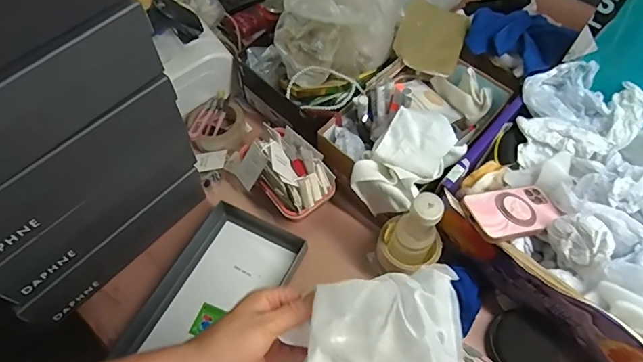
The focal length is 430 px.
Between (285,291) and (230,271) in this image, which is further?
(230,271)

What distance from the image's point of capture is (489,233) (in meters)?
0.55

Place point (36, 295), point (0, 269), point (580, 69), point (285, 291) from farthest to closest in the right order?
point (580, 69), point (36, 295), point (0, 269), point (285, 291)

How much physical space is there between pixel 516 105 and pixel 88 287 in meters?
0.70

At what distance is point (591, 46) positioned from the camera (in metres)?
0.62

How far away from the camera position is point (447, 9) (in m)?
0.78

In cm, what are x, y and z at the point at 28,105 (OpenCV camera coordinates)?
(-27.4, -7.1, 40.5)

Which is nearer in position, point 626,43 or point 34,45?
point 34,45

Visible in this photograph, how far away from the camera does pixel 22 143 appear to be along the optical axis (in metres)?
0.42

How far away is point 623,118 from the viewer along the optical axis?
60.7 cm

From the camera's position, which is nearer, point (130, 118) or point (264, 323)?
point (264, 323)

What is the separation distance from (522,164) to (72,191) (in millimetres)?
606

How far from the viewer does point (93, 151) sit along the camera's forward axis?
49.4 centimetres

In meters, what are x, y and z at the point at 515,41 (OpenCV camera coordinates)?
(0.328, -0.236, 0.731)

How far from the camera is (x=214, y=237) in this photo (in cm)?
71.0

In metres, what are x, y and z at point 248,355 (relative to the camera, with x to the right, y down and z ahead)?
(-0.063, 0.150, 0.372)

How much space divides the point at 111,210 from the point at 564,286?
1.931ft

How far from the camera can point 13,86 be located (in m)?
0.38

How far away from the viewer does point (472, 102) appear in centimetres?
73.1

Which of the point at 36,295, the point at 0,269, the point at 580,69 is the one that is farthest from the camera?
the point at 580,69

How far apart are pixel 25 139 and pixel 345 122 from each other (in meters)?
0.45

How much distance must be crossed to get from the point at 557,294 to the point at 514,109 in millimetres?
276

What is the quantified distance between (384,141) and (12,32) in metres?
0.46
